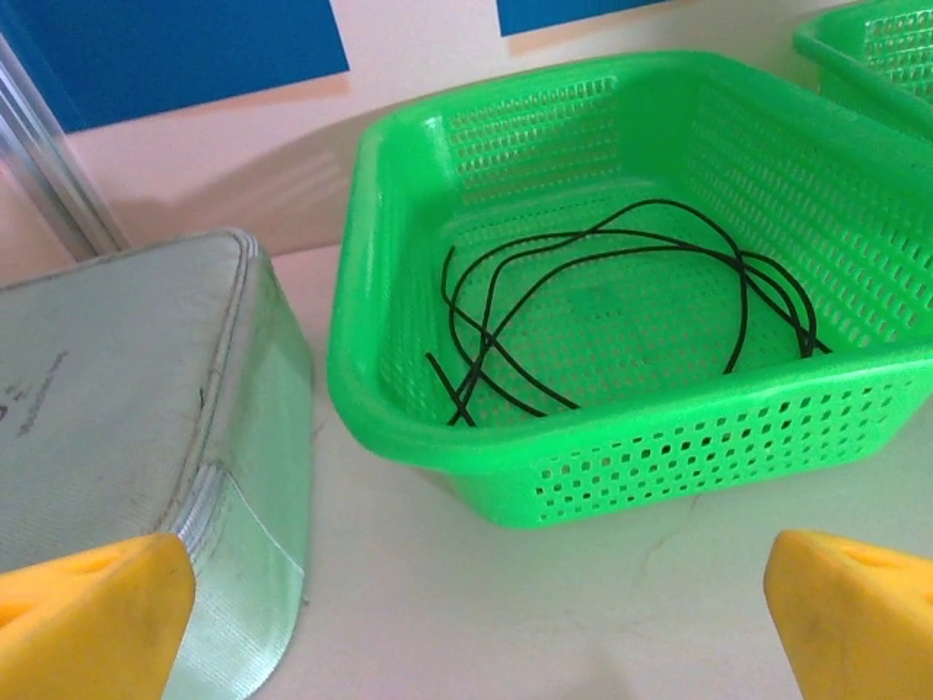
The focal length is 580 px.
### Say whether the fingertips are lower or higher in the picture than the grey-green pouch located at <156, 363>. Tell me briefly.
In the picture, the fingertips appear lower than the grey-green pouch located at <156, 363>.

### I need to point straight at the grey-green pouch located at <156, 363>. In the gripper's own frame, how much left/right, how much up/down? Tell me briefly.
Move the gripper 14.1 centimetres left and 4.4 centimetres down.

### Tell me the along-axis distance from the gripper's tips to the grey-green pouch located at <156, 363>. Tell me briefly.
Roughly 15.6 centimetres.

